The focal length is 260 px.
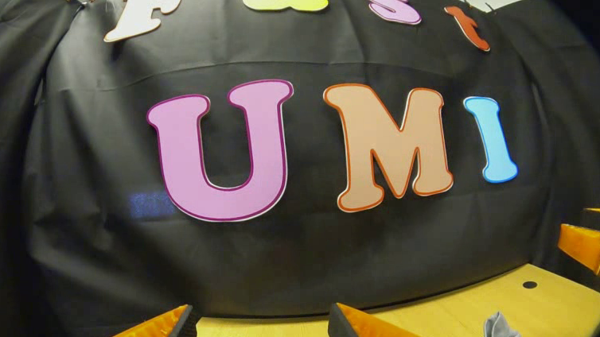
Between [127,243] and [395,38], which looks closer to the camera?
[127,243]

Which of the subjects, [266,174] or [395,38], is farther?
[395,38]

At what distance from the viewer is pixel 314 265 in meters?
0.510

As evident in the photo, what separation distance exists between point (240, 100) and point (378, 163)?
0.321m

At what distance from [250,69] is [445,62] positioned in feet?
1.872

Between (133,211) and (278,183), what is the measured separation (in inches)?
12.64

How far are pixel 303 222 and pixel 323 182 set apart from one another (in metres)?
0.102

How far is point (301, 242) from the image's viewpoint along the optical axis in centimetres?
50.5

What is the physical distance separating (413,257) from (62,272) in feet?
2.843

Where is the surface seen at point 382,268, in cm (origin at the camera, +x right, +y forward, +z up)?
(20.6, 54.6, -26.1)

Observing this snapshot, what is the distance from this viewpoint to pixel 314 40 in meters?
0.557

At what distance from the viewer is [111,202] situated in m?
0.442

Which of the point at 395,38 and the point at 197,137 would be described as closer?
the point at 197,137

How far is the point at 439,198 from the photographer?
55.4 cm

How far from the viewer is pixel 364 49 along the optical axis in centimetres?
57.7

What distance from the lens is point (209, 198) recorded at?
47.6cm

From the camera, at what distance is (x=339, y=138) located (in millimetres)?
534

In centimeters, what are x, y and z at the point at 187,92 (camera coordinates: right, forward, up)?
(-23.3, 49.0, 19.4)

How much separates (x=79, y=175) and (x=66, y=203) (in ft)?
0.283

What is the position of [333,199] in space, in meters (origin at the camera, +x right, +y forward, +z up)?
(0.069, 0.520, -0.072)

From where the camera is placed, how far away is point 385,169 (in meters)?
0.542
